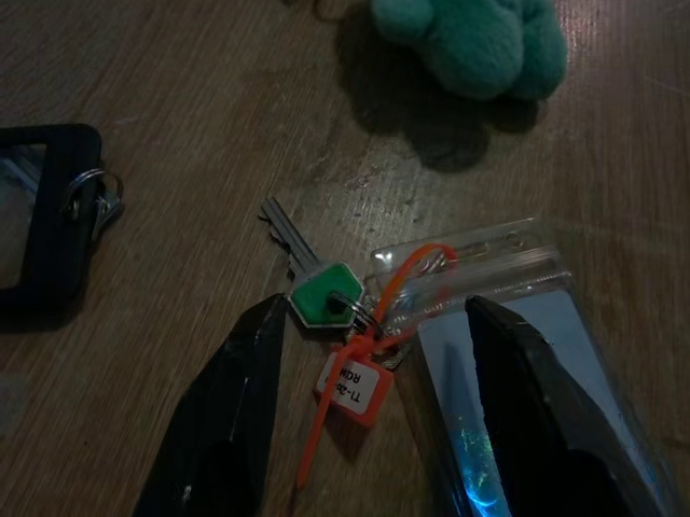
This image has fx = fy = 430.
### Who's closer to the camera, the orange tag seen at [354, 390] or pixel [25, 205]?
The orange tag seen at [354, 390]

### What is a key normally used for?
It is used to lock and unlock things such as doors.

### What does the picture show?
A dark gripper reaches over a wooden surface toward a green-headed key with an orange tag and a clear badge holder, with a black-framed item and a teal plush object nearby.

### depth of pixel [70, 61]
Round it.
17 centimetres

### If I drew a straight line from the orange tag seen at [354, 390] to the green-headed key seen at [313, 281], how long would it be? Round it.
4 centimetres

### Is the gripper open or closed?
It's open.

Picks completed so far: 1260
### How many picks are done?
1260 picks

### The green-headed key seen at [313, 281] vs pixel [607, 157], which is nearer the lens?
The green-headed key seen at [313, 281]

